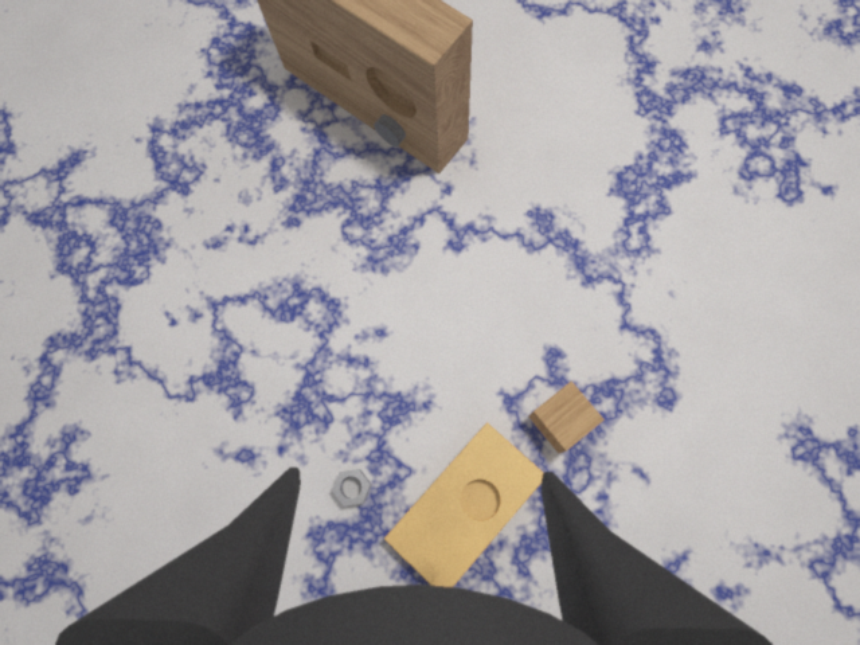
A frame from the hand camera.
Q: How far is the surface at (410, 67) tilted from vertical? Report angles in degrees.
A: approximately 0 degrees
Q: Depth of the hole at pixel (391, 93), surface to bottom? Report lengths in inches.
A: approximately 0.2 inches
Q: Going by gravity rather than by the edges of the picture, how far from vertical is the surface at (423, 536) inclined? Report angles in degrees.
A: approximately 90 degrees
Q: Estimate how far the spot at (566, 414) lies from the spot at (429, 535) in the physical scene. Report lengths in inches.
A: approximately 3.3 inches
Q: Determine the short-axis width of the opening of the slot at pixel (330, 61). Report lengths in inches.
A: approximately 0.5 inches
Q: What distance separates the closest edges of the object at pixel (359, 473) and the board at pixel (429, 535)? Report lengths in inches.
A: approximately 0.7 inches
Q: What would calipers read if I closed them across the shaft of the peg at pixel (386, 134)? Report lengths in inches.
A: approximately 0.7 inches
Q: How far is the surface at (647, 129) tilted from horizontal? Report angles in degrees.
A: approximately 0 degrees
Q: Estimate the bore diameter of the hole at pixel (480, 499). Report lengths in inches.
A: approximately 0.7 inches
